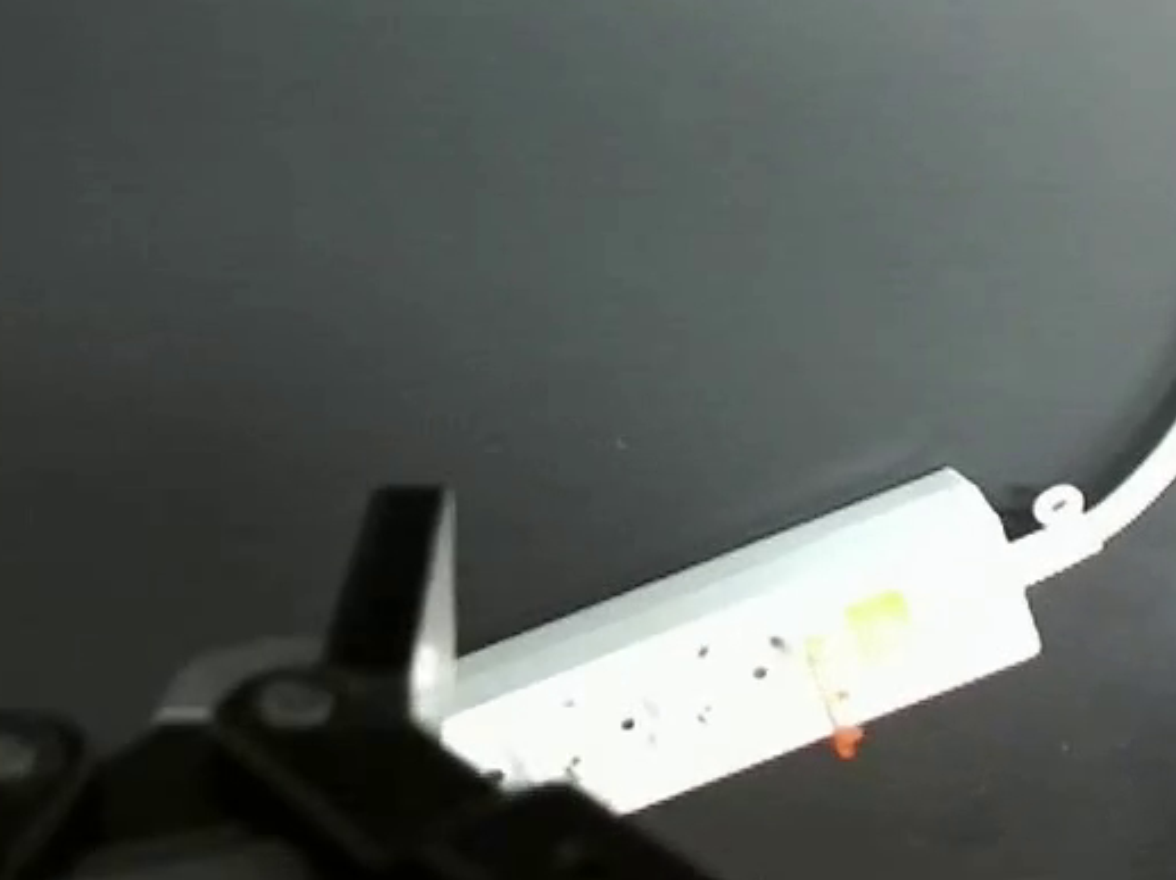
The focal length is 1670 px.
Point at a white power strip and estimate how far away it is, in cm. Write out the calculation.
Position in the image: (740, 660)
Endpoints: (697, 568), (771, 758)
Size in pixels = sqrt((771 - 697)^2 + (758 - 568)^2) = 204 px
True size ≈ 6.0 cm
Distance = focal length * true size / size in pixels = 1670 * 6.0 / 204 = 49.1 cm
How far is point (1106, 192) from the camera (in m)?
0.488
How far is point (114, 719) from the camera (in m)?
0.508
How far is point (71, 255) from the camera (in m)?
0.468
